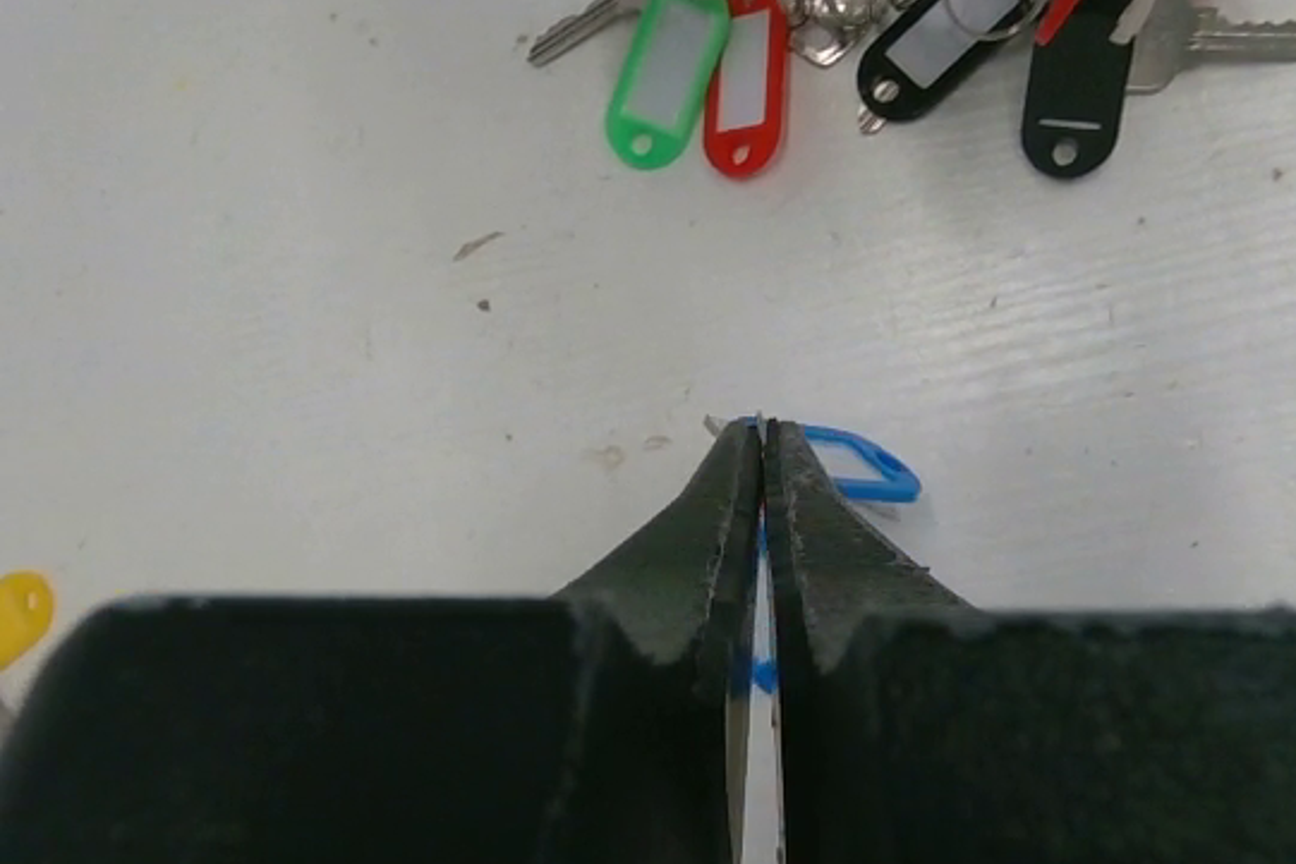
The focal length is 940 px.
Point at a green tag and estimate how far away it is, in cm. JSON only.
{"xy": [683, 32], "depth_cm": 23.5}
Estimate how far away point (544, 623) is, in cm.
3.4
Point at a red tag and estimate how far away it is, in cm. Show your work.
Location: (748, 94)
Edges: (715, 78), (787, 84)
Apparent size = sqrt((787 - 715)^2 + (84 - 78)^2) = 72 px
Real size ≈ 1.9 cm
Depth = focal length * real size / apparent size = 940 * 1.9 / 72 = 24.8 cm
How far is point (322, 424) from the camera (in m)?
0.25
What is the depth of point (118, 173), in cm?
28.3
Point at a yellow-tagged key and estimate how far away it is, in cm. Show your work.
Location: (25, 589)
Edges: (27, 573), (27, 649)
Apparent size = 649 - 573 = 76 px
Real size ≈ 2.2 cm
Depth = focal length * real size / apparent size = 940 * 2.2 / 76 = 27.2 cm
